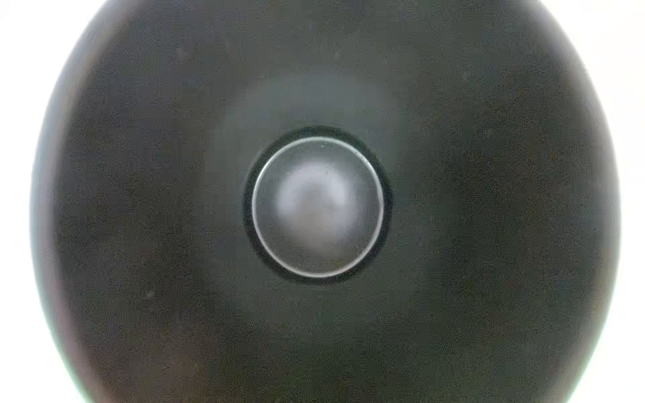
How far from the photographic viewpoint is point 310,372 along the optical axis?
70 millimetres

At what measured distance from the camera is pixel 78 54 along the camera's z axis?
0.055 m

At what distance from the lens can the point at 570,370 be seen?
2.43 inches

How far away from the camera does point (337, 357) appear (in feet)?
0.333
